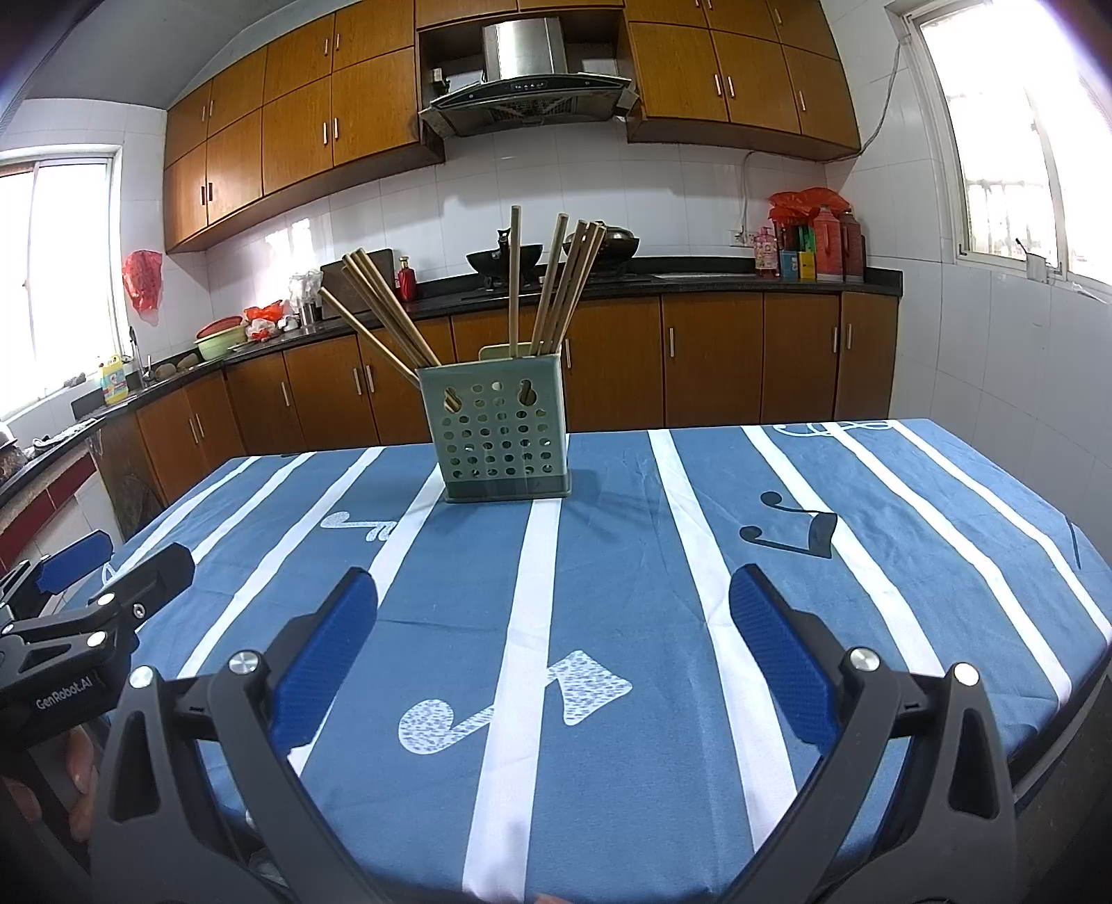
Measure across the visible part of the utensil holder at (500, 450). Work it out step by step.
Actual span ~ 12.8 cm
Opposite edges: (430, 429), (565, 418)
Span in the image = sqrt((565 - 430)**2 + (429 - 418)**2) = 135 px
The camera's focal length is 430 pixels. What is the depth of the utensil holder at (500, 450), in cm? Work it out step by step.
Distance = focal length * actual span / span in the image = 430 * 12.8 / 135 = 40.8 cm
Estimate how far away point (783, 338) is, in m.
1.448
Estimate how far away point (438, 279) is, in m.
1.893
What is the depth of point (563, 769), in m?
0.171
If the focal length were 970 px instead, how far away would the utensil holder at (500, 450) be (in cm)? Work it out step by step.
Distance = focal length * actual span / span in the image = 970 * 12.8 / 135 = 92.0 cm
